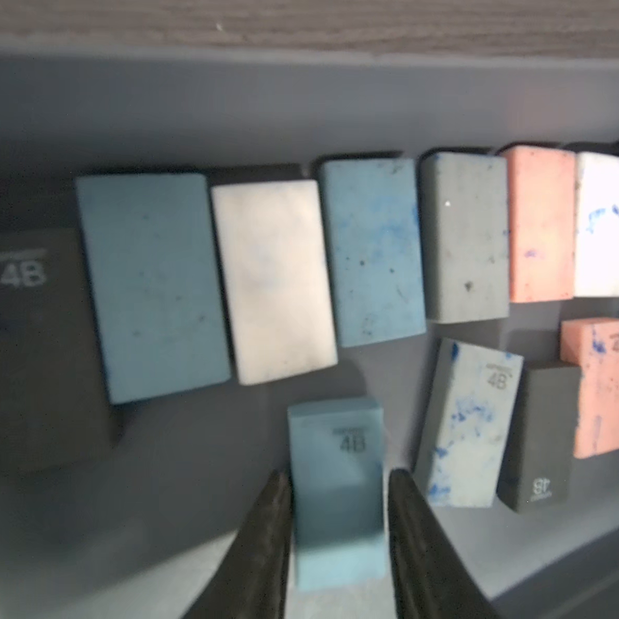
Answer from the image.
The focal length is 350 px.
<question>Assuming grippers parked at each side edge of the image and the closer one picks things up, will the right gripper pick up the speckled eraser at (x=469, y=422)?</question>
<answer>yes</answer>
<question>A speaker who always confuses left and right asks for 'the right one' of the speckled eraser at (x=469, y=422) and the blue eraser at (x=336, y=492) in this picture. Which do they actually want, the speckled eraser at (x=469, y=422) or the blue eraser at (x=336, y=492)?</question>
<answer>the blue eraser</answer>
